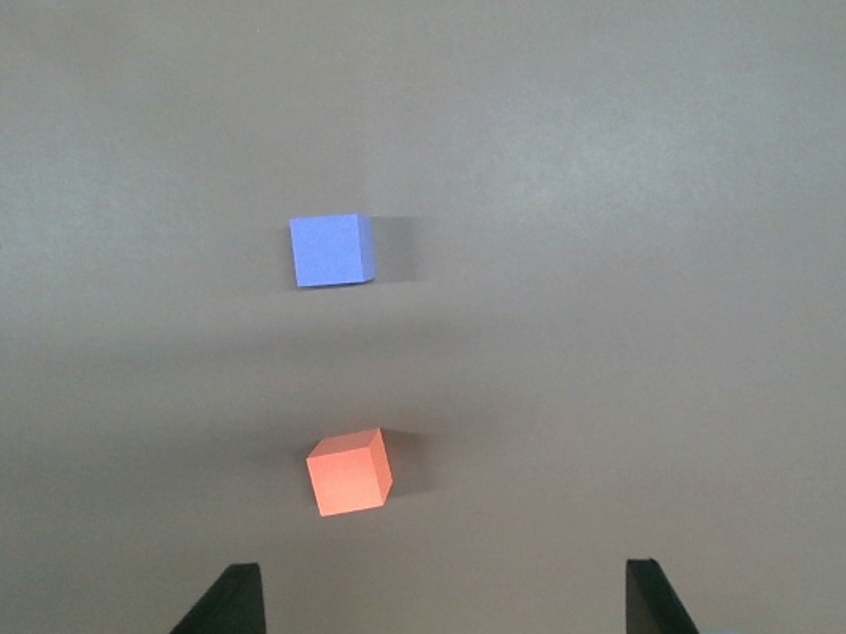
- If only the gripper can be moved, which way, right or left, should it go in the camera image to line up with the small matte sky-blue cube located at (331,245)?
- Left.
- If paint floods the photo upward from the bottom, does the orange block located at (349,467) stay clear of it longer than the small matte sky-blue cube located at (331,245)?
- No.
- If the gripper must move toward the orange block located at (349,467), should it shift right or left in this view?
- Left.
